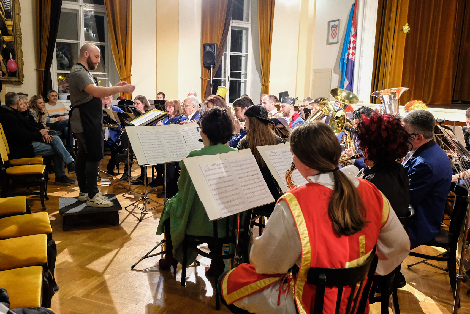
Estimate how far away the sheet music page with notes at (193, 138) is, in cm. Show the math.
Edges: (188, 123), (195, 149)
Real size ≈ 23.5 cm
Size in pixels = √((195 − 188)² + (149 − 123)²) = 27 px
Focal length ≈ 350 px
Depth = focal length × real size ÷ size in pixels = 350 × 23.5 ÷ 27 = 304.6 cm
